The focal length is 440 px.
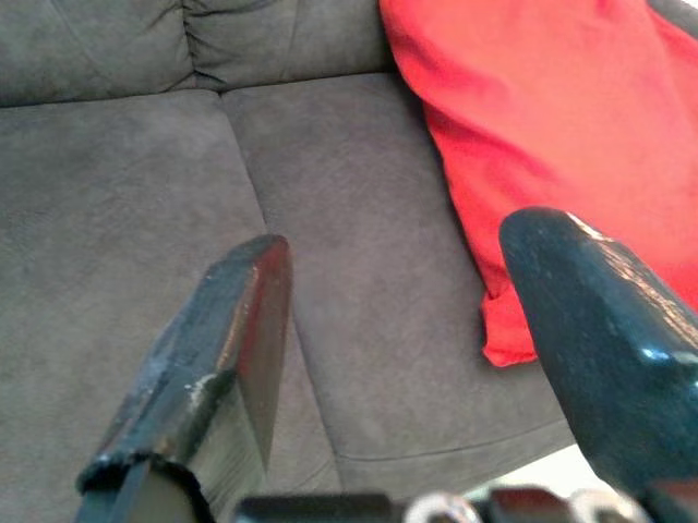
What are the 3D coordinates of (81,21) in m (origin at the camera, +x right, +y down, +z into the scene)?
(-0.299, -0.255, 0.486)

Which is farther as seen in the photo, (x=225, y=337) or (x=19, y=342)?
(x=19, y=342)

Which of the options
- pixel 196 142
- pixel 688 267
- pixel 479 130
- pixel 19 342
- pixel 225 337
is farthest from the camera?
pixel 196 142

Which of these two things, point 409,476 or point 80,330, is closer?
point 80,330

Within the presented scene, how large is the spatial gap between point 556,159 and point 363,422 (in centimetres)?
28.4

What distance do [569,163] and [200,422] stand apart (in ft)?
1.31

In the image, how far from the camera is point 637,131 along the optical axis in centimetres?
40.7

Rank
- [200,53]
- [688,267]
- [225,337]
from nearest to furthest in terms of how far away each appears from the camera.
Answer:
[225,337]
[688,267]
[200,53]

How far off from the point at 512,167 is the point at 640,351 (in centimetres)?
37.0

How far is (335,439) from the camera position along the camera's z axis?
35.9 cm

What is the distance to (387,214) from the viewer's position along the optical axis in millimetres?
452

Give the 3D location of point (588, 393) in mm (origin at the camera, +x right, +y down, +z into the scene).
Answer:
(38, 23, 69)

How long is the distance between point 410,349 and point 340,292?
0.08 m

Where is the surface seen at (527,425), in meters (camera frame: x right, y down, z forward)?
(0.170, 0.167, 0.413)

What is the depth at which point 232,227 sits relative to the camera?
0.42 m

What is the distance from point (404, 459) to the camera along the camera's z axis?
0.37m

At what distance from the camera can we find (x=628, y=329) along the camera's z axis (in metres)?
0.06

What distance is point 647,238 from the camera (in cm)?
35.5

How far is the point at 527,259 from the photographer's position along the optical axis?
8.8 centimetres

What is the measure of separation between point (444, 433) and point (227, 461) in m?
0.35

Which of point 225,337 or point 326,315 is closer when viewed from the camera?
point 225,337

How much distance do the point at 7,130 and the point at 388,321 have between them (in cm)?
44.1

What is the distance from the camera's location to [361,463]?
1.183 feet
